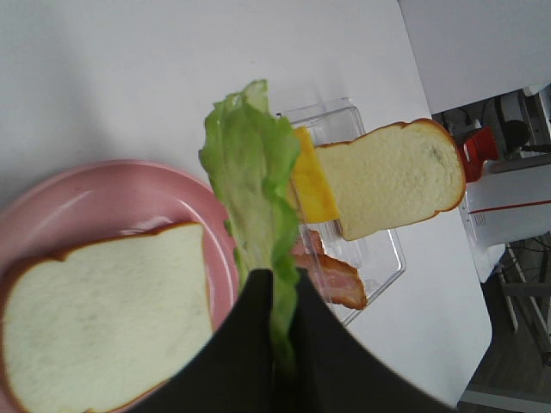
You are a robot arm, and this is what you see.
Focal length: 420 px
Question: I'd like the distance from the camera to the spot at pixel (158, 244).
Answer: 290mm

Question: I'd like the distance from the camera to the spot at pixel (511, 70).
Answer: 609mm

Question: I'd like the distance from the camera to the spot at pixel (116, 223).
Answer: 295mm

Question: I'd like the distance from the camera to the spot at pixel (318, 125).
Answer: 473mm

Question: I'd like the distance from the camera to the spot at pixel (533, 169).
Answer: 1607mm

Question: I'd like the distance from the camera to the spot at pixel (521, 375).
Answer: 2759mm

